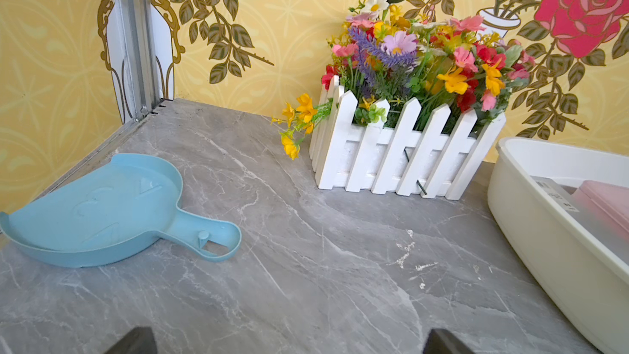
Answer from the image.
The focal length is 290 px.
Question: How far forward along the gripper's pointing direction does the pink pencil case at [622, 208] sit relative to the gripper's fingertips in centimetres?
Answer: approximately 21.1 centimeters

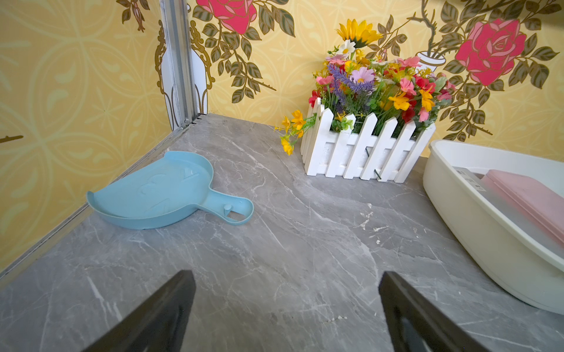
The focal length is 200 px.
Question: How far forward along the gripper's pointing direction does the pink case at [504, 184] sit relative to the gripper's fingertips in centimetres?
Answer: approximately 22.4 centimeters

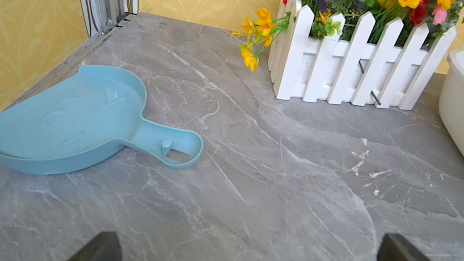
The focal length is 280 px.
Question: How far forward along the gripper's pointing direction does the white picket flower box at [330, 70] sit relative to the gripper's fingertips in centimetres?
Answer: approximately 26.1 centimeters

